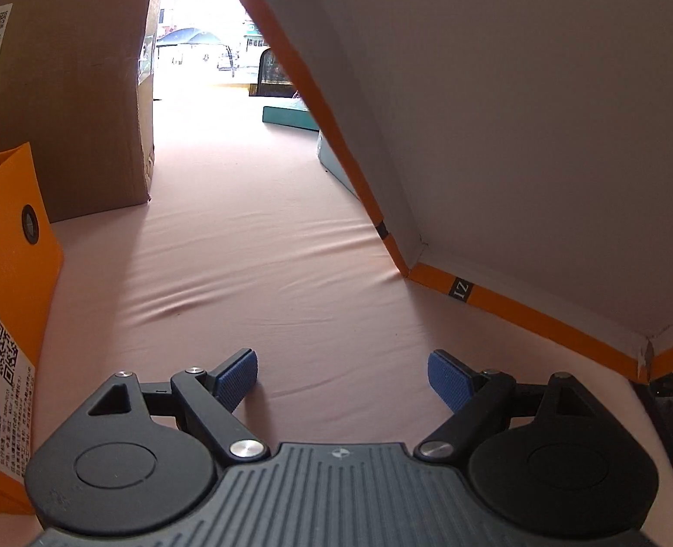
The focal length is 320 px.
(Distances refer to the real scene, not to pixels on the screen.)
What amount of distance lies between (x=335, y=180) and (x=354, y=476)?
0.322 meters

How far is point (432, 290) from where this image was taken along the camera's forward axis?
0.215 meters

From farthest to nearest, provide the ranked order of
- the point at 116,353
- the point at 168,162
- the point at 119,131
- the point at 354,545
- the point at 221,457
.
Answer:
the point at 168,162
the point at 119,131
the point at 116,353
the point at 221,457
the point at 354,545

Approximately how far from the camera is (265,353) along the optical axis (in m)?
0.153

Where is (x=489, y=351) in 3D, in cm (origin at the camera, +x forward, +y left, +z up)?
(17.7, -9.4, -4.8)

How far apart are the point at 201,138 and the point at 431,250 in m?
0.368

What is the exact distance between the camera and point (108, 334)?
0.460 ft

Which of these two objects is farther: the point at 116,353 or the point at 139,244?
the point at 139,244

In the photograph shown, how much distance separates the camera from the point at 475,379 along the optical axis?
98 millimetres

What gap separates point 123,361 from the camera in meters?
0.131

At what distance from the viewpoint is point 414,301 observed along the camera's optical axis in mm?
202

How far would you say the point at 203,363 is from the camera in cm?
14.1

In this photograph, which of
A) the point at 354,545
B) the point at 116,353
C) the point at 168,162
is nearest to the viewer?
the point at 354,545

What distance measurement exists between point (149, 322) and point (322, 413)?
106 millimetres

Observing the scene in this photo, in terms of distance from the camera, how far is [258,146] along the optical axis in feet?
1.304

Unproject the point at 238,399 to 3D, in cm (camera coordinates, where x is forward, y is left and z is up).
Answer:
(11.4, 3.8, -4.9)

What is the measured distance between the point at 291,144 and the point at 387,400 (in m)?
0.386

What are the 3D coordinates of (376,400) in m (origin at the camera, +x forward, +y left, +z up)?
(0.141, -0.019, -0.060)

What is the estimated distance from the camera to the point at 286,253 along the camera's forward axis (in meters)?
0.221

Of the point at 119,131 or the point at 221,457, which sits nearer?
the point at 221,457

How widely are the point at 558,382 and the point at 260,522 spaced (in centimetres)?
9.2

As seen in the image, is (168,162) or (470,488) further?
(168,162)

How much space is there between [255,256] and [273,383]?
0.100m
